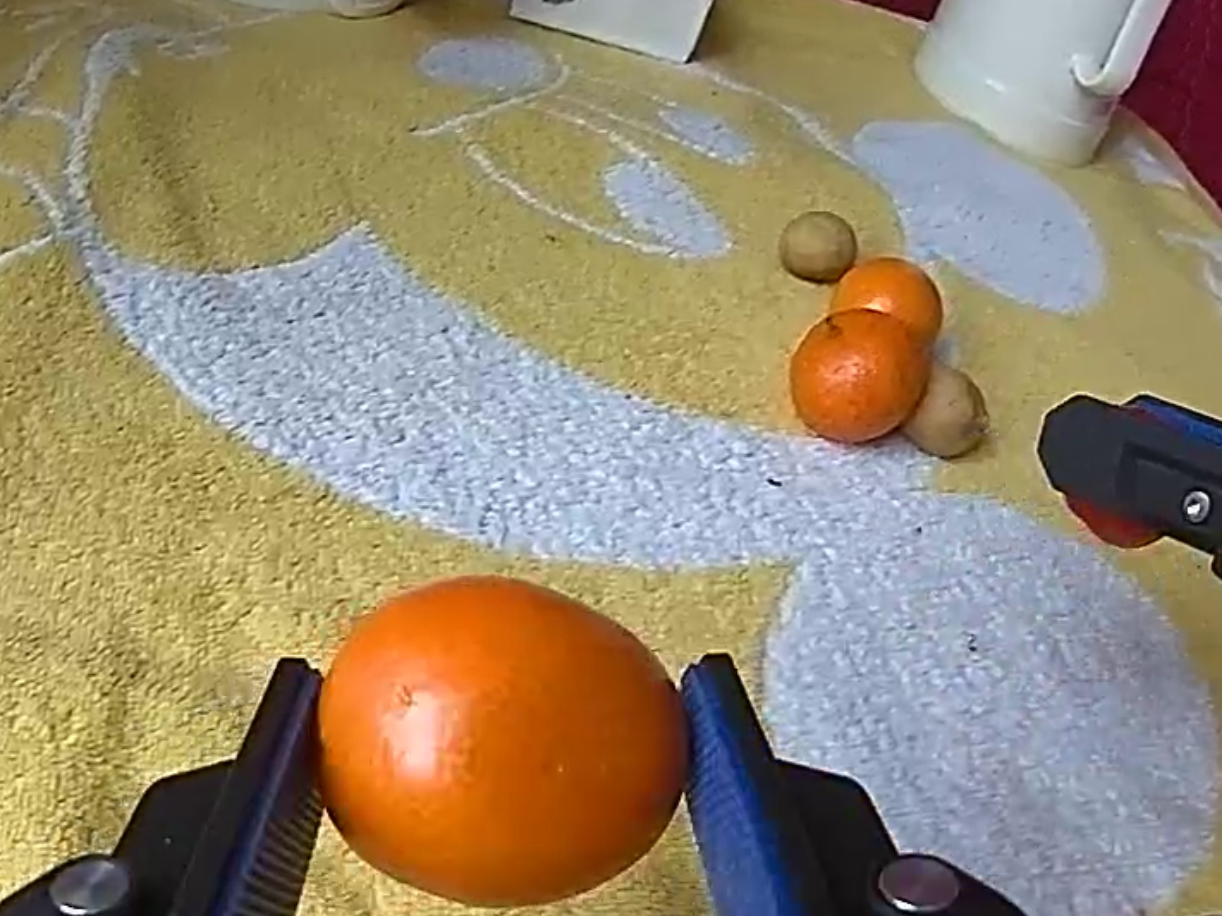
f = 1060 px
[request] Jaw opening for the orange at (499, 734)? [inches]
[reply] 1.5 in.
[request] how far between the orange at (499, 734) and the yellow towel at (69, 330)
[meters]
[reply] 0.212 m.
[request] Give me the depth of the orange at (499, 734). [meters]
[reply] 0.098 m.
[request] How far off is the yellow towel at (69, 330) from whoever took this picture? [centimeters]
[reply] 26.8 cm.
